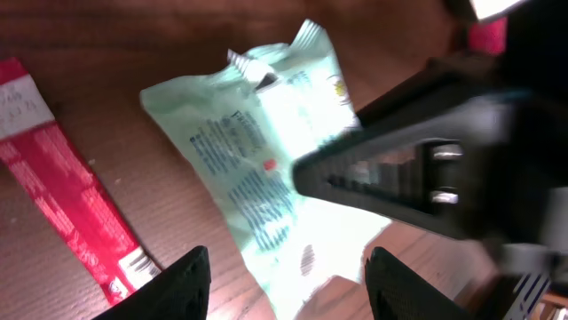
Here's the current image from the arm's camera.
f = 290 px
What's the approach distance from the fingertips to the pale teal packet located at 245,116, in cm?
Still 4 cm.
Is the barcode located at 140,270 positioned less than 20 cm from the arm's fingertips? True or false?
True
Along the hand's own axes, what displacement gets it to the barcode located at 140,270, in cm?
In the gripper frame, the offset from the fingertips to the barcode located at 140,270 is 8 cm left, 6 cm down and 5 cm forward.
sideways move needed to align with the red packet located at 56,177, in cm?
12 cm left, more or less.
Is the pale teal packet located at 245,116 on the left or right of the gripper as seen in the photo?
It's left for the pale teal packet located at 245,116.
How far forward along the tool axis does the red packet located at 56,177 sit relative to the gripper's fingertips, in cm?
About 6 cm, forward only.
